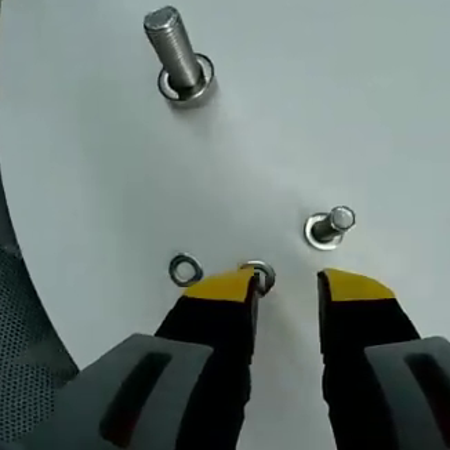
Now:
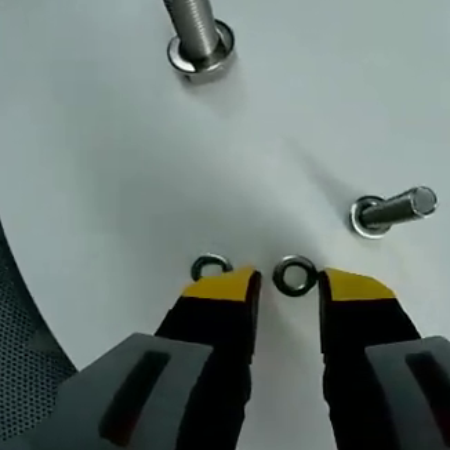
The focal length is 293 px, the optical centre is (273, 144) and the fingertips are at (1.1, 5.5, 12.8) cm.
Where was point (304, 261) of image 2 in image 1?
[266, 267]
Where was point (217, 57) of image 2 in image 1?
[200, 86]
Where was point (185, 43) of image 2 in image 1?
[171, 75]
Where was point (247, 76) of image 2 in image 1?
[229, 102]
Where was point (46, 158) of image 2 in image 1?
[53, 166]
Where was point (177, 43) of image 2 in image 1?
[166, 74]
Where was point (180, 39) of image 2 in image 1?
[167, 71]
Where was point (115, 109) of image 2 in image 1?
[113, 128]
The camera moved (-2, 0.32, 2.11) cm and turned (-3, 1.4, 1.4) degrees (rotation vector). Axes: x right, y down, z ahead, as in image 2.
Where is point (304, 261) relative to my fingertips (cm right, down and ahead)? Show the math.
Same point in image 1: (266, 267)
Lens distortion: small
Without the rotation = (266, 267) rotated by (3, -1.4, -1.4) degrees = (262, 250)
Parallax in x = 262 - 304 = -42 px
Pixels from centre = 262 - 273 = -11 px
Depth = (focal length * move right - pixels from centre * move ahead) / parallax = (293 * (-2) - (-11) * 2.11) / (-42) = (-586 - (-23.21)) / (-42) = -562.79 / (-42) = 13.4 cm
Right of the camera: about 1.5 cm
Down from the camera: about 5.7 cm
From the fingertips = (right, down, depth) - fingertips = (1.5, 5.7, 13.4) - (1.1, 5.5, 12.8) = (0.4, 0.2, 0.6) cm
Between the fingers? maybe
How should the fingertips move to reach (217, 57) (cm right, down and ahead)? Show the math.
Same point in image 1: (200, 86)
Lens distortion: small
Without the rotation = (200, 86) rotated by (3, -1.4, -1.4) degrees = (190, 71)
Parallax in x = 190 - 217 = -27 px
Pixels from centre = 190 - 273 = -83 px
Depth = (focal length * move right - pixels from centre * move ahead) / parallax = (293 * (-2) - (-83) * 2.11) / (-27) = (-586 - (-175.13)) / (-27) = -410.87 / (-27) = 15.2 cm
Right of the camera: about -3.0 cm
Down from the camera: about -4.7 cm
From the fingertips = (right, down, depth) - fingertips = (-3.0, -4.7, 15.2) - (1.1, 5.5, 12.8) = (-4.1, -10.2, 2.4) cm
Between the fingers? no
